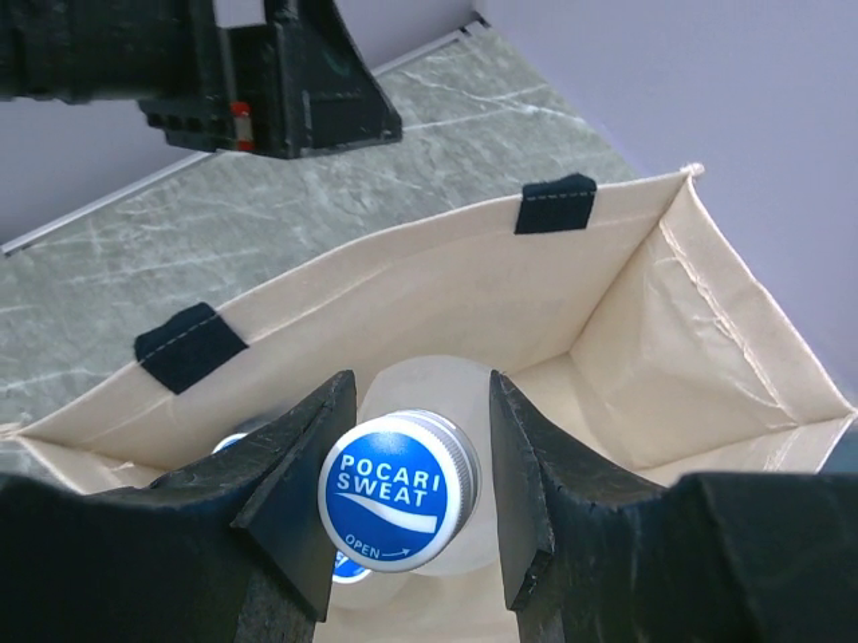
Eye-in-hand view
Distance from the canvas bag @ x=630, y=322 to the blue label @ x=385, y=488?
28.0 cm
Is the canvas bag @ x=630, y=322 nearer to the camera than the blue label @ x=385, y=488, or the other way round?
The blue label
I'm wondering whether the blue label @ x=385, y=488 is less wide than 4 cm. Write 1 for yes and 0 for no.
1
